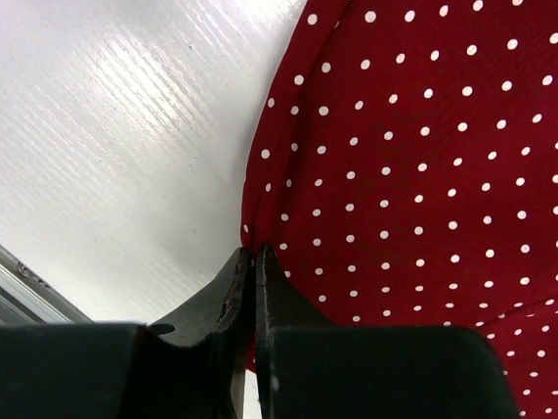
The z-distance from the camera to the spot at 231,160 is 13.7cm.
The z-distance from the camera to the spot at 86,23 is 11.8cm.
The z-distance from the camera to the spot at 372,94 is 12.3cm.
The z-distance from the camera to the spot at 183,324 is 7.6cm.
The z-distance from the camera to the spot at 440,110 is 12.4cm.
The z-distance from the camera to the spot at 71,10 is 11.6cm.
